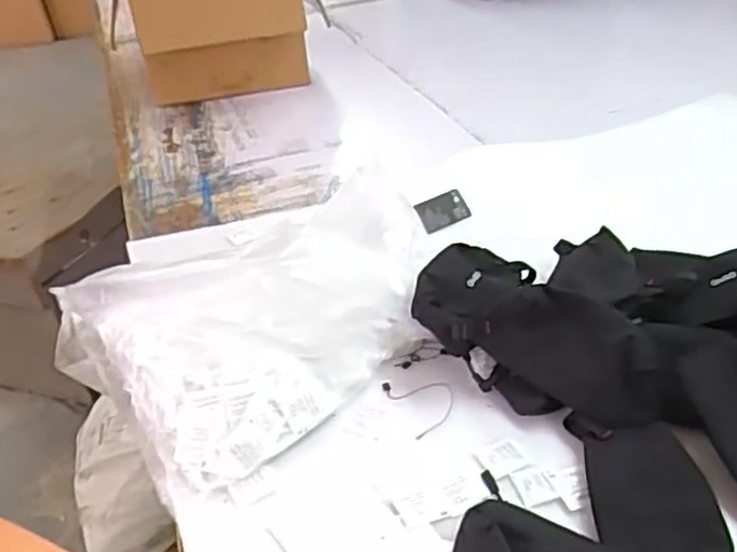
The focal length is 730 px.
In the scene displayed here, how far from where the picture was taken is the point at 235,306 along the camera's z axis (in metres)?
0.73

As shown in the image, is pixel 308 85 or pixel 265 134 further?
pixel 308 85

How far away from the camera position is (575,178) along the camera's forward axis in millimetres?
1306

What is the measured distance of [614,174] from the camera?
131.7 centimetres

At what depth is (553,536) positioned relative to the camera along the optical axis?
0.56 meters

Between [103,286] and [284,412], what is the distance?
30.8 centimetres

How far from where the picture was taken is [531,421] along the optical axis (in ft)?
2.33

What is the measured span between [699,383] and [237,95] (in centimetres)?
124.8

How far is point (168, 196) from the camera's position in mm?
1211

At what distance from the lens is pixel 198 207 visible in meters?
1.18

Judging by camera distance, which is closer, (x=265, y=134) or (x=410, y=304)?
(x=410, y=304)

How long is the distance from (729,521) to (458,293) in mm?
344

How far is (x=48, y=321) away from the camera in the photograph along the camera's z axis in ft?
5.70

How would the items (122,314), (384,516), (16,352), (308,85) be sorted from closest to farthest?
(384,516)
(122,314)
(308,85)
(16,352)

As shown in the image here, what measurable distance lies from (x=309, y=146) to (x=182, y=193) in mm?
267

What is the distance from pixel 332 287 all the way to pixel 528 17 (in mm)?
2009

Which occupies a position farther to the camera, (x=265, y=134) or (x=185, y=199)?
(x=265, y=134)

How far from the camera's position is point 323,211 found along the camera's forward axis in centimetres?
89.3

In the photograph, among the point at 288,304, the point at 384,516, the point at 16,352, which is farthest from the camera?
the point at 16,352

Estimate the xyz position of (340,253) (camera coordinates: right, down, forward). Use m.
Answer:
(-0.031, -0.024, 0.801)

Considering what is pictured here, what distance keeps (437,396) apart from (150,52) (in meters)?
1.15

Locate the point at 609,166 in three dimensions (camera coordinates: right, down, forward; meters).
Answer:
(0.439, -0.200, 1.311)

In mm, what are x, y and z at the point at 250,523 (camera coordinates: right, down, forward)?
(-104, 219, 642)
